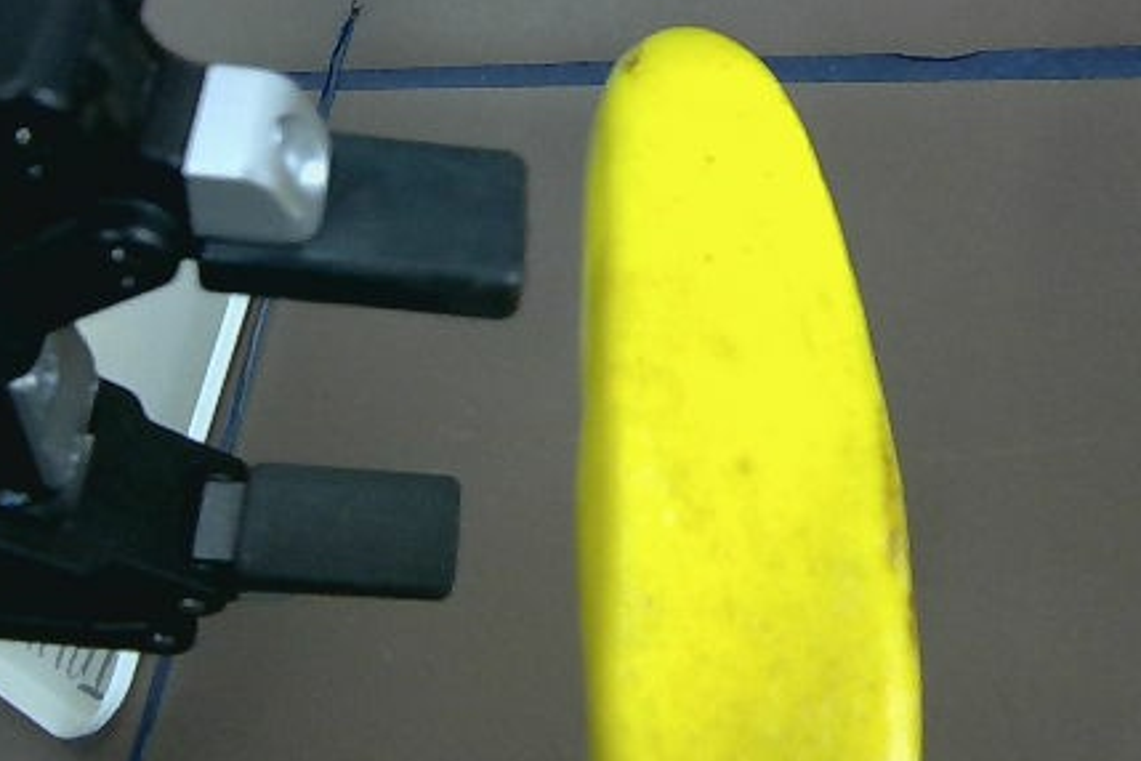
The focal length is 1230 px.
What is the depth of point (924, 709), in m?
0.336
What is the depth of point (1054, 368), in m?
0.342
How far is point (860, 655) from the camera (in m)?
0.121
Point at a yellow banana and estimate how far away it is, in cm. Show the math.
Location: (746, 488)
Endpoints: (580, 465), (894, 454)
Size in pixels = √((894 - 580)² + (465 - 454)²) = 314 px
True size ≈ 3.4 cm
Distance = focal length × true size / size in pixels = 1230 × 3.4 / 314 = 13.3 cm
